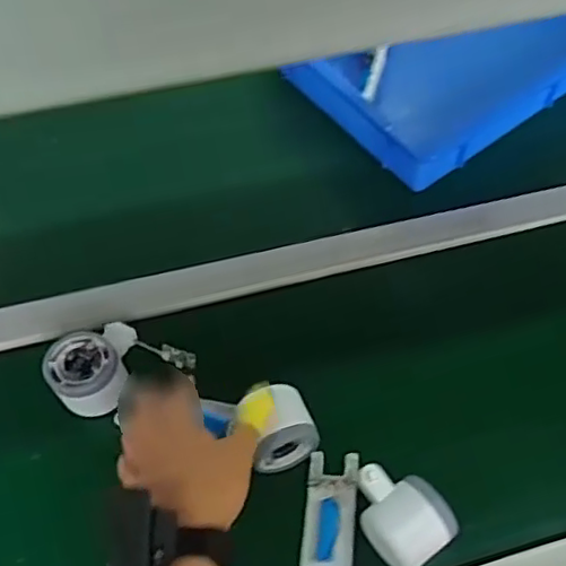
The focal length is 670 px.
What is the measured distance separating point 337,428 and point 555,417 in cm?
27.1

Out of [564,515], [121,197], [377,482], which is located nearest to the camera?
[377,482]

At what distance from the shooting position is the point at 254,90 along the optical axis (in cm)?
86.2

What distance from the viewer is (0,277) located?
83.7 cm

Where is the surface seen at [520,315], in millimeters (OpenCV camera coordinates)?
(248, 33, 684)

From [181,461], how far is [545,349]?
395mm

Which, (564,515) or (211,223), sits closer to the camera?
(564,515)

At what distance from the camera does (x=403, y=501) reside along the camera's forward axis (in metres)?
0.485

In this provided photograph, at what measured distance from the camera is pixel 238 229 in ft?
2.950

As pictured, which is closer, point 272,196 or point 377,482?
point 377,482

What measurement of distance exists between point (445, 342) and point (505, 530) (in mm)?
219

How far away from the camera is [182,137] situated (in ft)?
2.883

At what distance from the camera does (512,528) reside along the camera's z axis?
684 mm

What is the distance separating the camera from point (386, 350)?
79.5 cm

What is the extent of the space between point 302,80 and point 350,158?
127 mm

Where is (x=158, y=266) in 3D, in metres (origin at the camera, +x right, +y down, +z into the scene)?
(-0.157, -0.019, 0.899)

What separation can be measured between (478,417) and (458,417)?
2.5cm

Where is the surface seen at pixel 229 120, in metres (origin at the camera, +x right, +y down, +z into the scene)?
(-0.062, -0.198, 0.878)

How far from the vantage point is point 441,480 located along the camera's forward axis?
745 millimetres

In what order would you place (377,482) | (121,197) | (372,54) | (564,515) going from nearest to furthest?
(377,482) → (564,515) → (372,54) → (121,197)

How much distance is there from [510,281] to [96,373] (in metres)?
0.414

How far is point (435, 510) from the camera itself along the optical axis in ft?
1.568

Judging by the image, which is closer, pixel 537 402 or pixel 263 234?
pixel 537 402
